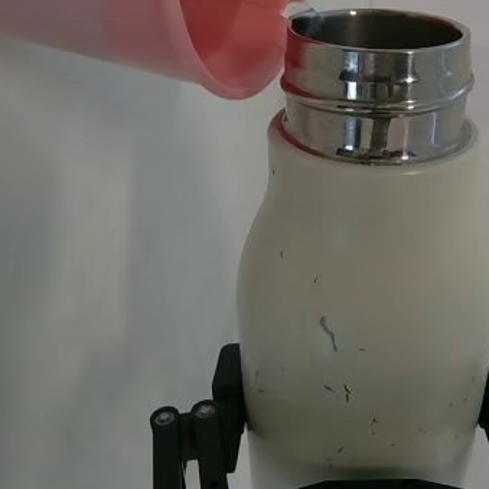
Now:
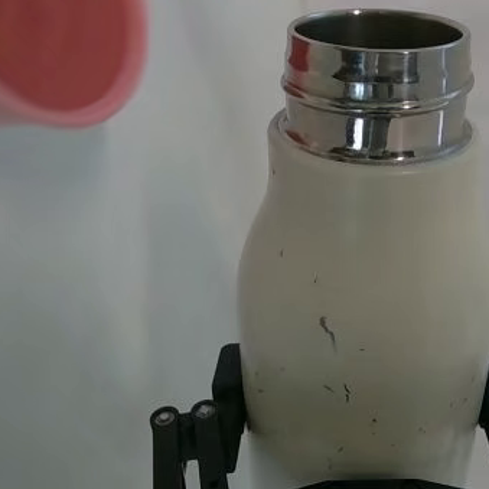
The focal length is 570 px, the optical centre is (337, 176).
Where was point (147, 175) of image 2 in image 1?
[207, 139]
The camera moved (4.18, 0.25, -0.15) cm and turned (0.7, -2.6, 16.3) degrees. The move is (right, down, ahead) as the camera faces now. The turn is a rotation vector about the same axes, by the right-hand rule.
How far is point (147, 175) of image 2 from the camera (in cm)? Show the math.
Same point in image 1: (207, 139)
Lens distortion: small
Corrected for the turn = (207, 139) rotated by (-0.7, 2.6, -16.3) degrees = (230, 180)
Shift in x = 230 - 147 = 83 px
Pixels from centre = 230 - 337 = -107 px
Depth = (focal length * move right - pixels from centre * move ahead) / shift = (570 * 4.18 - (-107) * (-0.15)) / 83 = (2382.6 - 16.05) / 83 = 2366.55 / 83 = 28.5 cm
